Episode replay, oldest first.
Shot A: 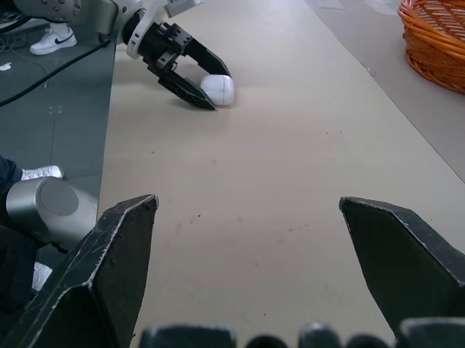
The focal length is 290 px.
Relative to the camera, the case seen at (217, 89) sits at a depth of 349 millimetres.
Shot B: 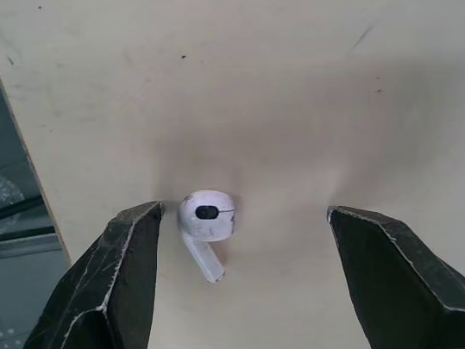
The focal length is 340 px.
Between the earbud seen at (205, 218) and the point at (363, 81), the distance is 61 millimetres.
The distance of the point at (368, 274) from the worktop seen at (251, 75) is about 62 millimetres.
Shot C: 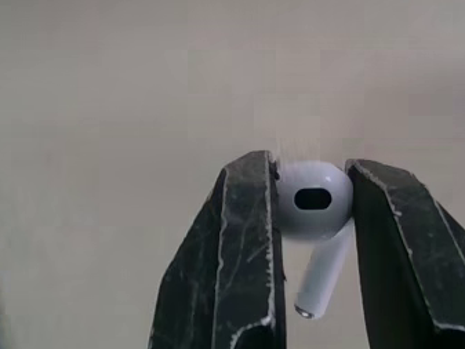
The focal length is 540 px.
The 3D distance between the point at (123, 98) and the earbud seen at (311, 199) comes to 47 millimetres.
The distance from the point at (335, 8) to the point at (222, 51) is 26 millimetres.
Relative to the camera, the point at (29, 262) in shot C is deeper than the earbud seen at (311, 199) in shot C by 32 millimetres.
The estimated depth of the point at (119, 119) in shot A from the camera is 324 millimetres.
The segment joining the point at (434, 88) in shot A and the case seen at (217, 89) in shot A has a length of 317 millimetres.
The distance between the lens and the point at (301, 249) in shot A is 242 millimetres.
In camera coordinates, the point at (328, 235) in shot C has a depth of 97 millimetres.
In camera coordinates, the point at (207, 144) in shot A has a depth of 310 millimetres.
